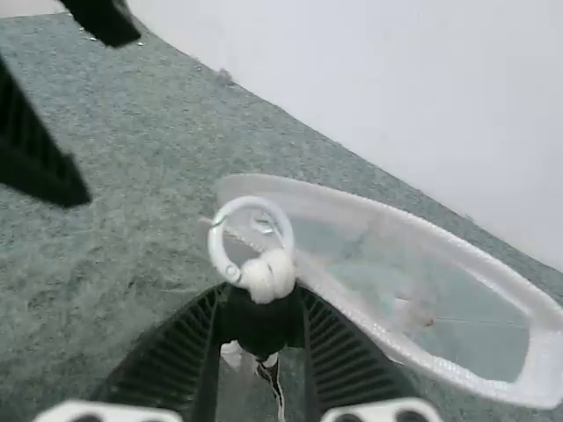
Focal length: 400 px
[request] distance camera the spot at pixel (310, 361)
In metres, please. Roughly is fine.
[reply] 0.09
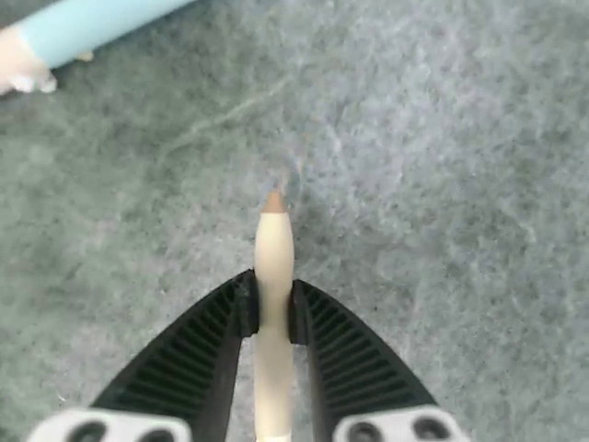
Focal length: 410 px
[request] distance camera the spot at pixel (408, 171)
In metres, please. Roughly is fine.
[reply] 0.13
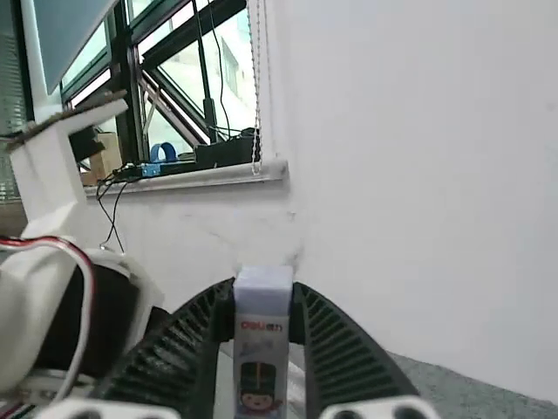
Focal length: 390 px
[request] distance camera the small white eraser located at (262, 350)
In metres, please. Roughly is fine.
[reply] 0.12
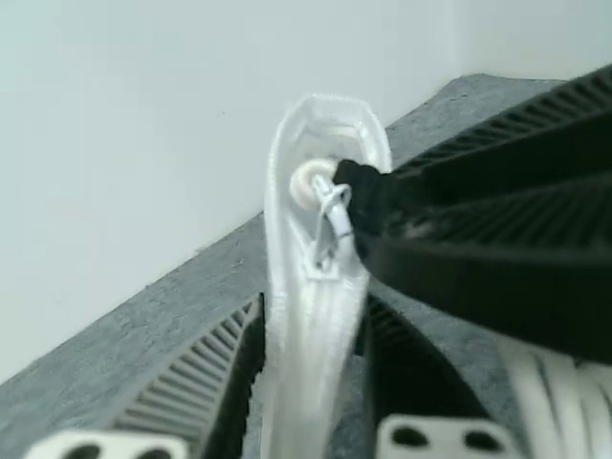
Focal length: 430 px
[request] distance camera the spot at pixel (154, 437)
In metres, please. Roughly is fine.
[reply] 0.07
